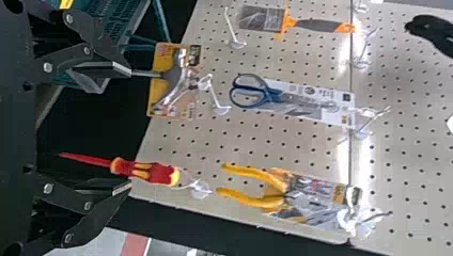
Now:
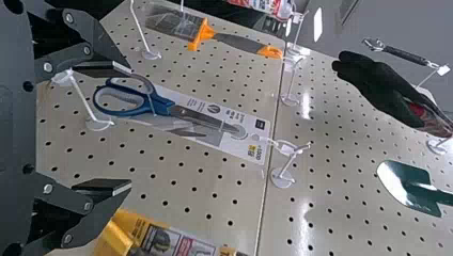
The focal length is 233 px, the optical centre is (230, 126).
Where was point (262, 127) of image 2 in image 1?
[348, 99]
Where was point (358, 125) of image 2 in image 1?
[429, 75]
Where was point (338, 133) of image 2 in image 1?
[409, 87]
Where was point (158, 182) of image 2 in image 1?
[273, 145]
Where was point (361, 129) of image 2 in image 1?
[433, 79]
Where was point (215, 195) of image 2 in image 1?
[313, 150]
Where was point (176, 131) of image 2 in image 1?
[291, 113]
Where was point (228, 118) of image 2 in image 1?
[321, 97]
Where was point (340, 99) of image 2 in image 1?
[410, 52]
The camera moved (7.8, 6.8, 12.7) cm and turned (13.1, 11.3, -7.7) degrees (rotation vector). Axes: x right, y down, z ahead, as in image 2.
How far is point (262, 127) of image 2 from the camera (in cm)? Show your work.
Same point in image 1: (348, 99)
Lens distortion: small
With the camera's turn undone = (348, 99) rotated by (-13.1, -11.3, 7.7) degrees = (294, 165)
Shift in y = 165 - 127 = 38 px
Pixels from centre = 165 - 126 = 39 px
Depth = (focal length * move down - pixels from centre * move ahead) / shift = (233 * 6.8 - 39 * 12.7) / 38 = (1584.4 - 495.3) / 38 = 1089.1 / 38 = 28.7 cm
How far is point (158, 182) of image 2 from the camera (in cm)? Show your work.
Same point in image 1: (273, 145)
Lens distortion: small
With the camera's turn undone = (273, 145) rotated by (-13.1, -11.3, 7.7) degrees = (221, 203)
Shift in x = 221 - 158 = 63 px
Pixels from centre = 221 - 230 = -9 px
Depth = (focal length * move right - pixels from centre * move ahead) / shift = (233 * 7.8 - (-9) * 12.7) / 63 = (1817.4 - (-114.3)) / 63 = 1931.7 / 63 = 30.7 cm
